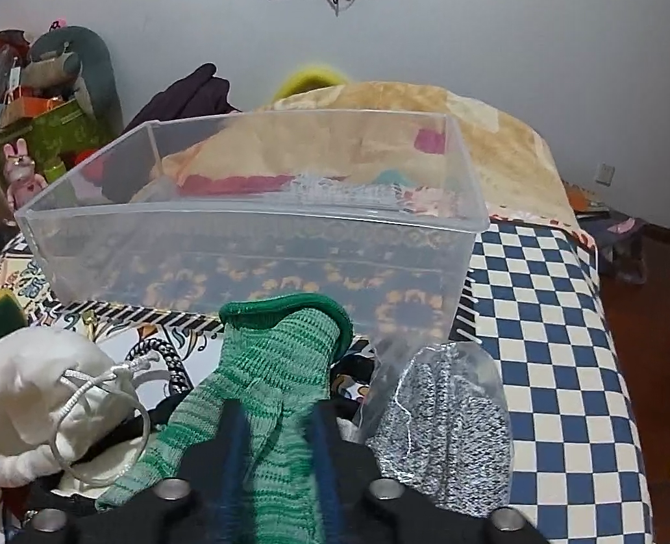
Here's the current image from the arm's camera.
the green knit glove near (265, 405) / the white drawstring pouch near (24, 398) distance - 3.3 inches
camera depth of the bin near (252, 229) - 6.6 inches
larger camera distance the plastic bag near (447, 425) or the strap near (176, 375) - The strap
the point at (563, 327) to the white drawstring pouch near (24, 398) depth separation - 4.0 inches
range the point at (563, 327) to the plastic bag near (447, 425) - 4.8 inches
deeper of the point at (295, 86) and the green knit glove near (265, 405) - The point at (295, 86)
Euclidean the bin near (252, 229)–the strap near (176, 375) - 3.2 inches
